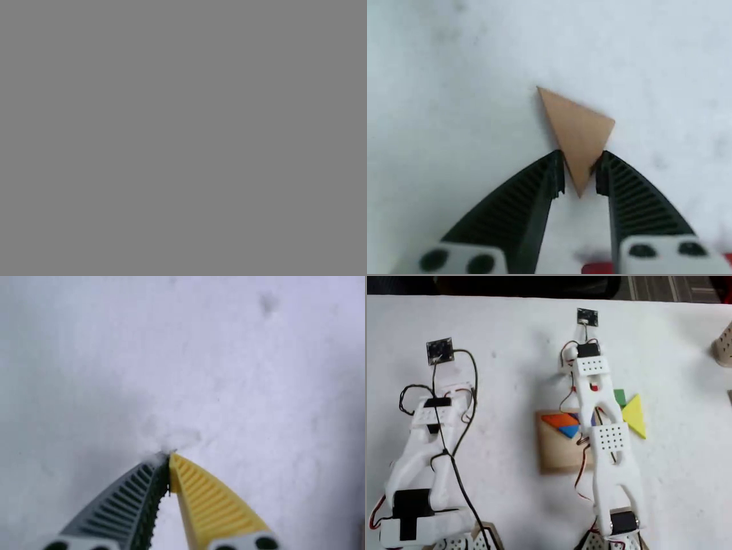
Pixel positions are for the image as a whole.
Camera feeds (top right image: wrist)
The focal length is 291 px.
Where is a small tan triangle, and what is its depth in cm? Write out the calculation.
Location: (578, 129)
Opposite edges: (558, 142), (613, 120)
Apparent size = √((613 − 558)² + (142 − 120)²) = 59 px
Real size ≈ 2.5 cm
Depth = focal length × real size / apparent size = 291 × 2.5 / 59 = 12.3 cm
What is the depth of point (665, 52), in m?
0.119
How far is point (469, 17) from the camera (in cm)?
12.4
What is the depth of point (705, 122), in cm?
12.1
